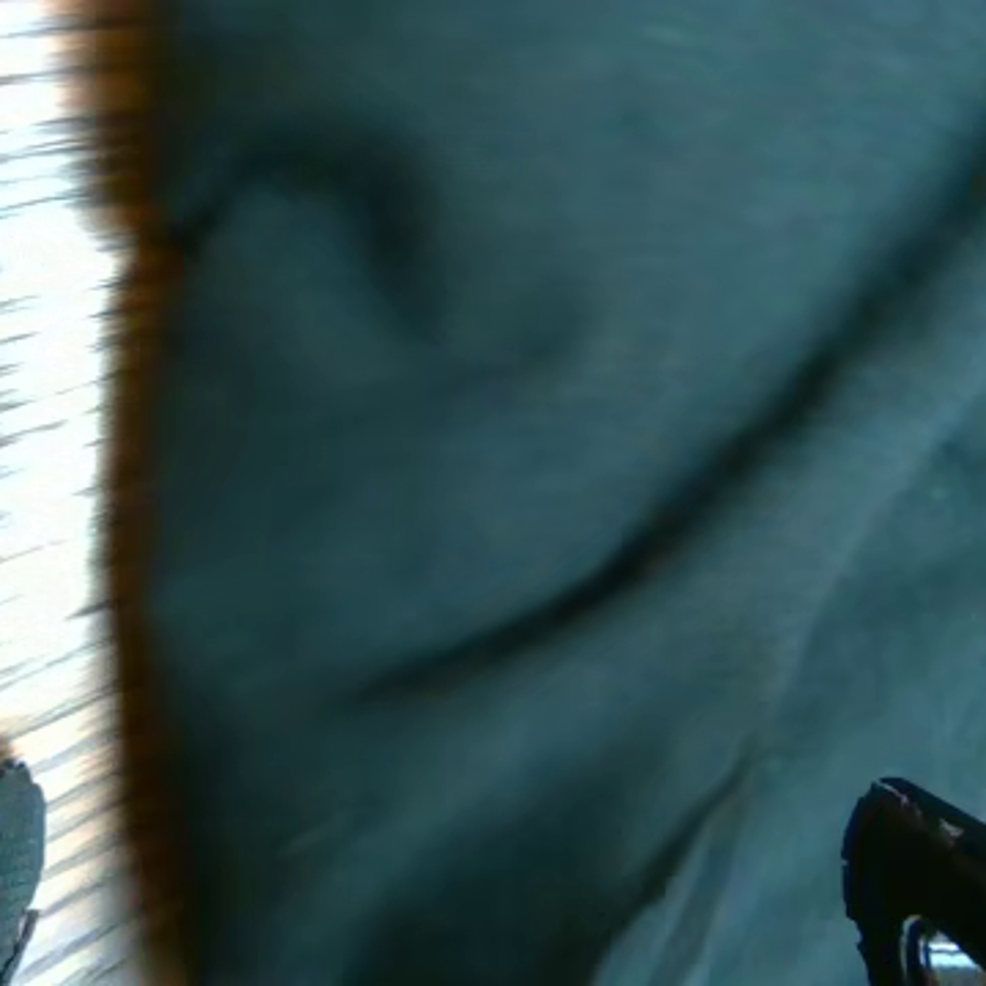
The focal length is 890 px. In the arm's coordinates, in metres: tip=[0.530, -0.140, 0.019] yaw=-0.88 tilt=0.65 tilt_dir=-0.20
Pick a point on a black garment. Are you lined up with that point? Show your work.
Black garment: pixel (686, 283)
Spot straight below the gripper: (342, 736)
Offset right in the image ~ 0.060 m
Offset up in the image ~ 0.065 m
Image right, in the arm's axes = (cos(yaw), sin(yaw)) = (cos(-0.88), sin(-0.88)) = (0.637, -0.771)
Image up, in the arm's axes = (-sin(yaw), cos(yaw)) = (0.771, 0.637)
Move = offset right * image right + offset up * image up = 0.060 * (0.637, -0.771) + 0.065 * (0.771, 0.637) = (0.088, -0.005) m
Target = tip + move = (0.530, -0.140) + (0.088, -0.005) = (0.618, -0.145) m
Length of the move = sqrt(0.088**2 + (-0.005)**2) = 0.088 m
Lined up (within 0.02 m)? 0.088 >= 0.02, so no
